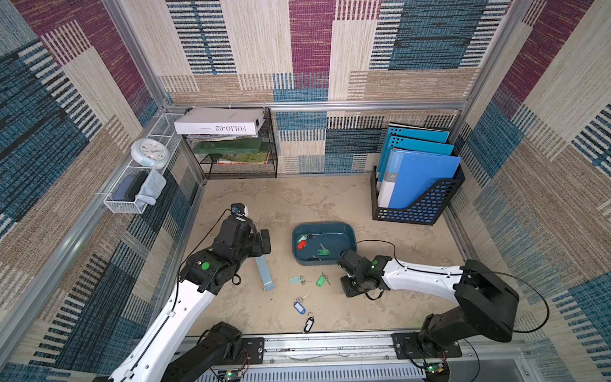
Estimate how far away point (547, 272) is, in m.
0.674
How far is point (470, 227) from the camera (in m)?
1.002
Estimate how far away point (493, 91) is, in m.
0.859
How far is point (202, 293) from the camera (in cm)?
44.5
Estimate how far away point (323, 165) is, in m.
1.234
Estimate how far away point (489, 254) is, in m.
0.896
